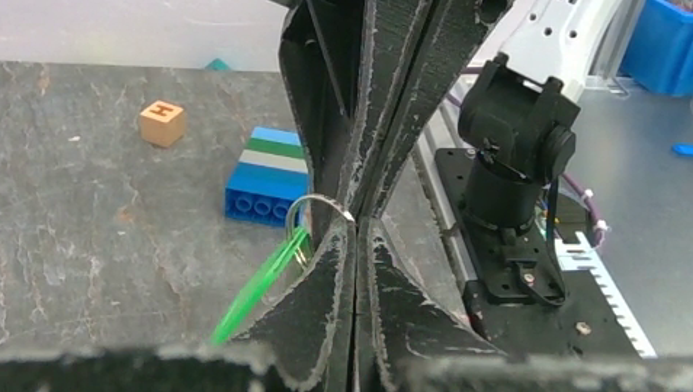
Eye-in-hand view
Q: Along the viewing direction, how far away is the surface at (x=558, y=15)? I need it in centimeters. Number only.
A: 44.7
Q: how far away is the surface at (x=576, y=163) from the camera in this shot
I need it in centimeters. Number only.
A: 65.8
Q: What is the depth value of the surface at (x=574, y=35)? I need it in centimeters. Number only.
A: 44.7
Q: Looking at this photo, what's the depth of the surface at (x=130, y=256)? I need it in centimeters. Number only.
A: 49.0
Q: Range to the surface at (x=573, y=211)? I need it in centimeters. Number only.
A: 59.0
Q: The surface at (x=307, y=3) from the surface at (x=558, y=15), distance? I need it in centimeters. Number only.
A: 31.5
